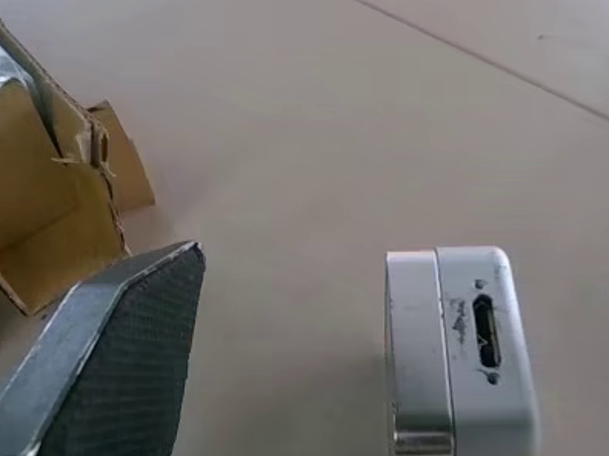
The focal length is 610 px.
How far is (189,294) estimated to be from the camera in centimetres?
9.7

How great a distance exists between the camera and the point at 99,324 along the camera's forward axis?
69 millimetres

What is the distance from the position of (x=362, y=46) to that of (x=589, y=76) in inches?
2.99

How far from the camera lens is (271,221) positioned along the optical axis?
0.159 metres

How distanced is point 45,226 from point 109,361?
9.5 cm

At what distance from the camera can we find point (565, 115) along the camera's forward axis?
0.587ft

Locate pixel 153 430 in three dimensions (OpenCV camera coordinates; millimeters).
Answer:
(-19, 26, 80)

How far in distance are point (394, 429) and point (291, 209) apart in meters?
0.078

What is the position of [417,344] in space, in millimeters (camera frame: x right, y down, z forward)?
(19, 19, 101)

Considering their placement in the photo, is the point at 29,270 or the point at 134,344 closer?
the point at 134,344

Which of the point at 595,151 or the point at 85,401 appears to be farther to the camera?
the point at 595,151

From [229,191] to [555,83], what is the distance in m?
0.109

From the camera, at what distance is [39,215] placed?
151 millimetres

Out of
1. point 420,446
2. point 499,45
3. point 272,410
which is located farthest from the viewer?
point 499,45

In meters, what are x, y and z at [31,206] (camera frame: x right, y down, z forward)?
(-0.063, -0.005, 0.148)

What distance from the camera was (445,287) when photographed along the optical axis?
0.107 m

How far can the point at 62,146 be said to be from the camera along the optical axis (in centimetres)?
14.0

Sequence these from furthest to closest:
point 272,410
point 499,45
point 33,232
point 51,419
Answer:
point 499,45
point 33,232
point 272,410
point 51,419

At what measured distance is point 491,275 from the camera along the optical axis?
0.353 ft

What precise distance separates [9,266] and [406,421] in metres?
0.104

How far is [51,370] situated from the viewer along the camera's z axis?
0.064 metres

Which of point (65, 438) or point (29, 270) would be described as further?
point (29, 270)

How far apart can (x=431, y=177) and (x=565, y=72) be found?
2.67 inches
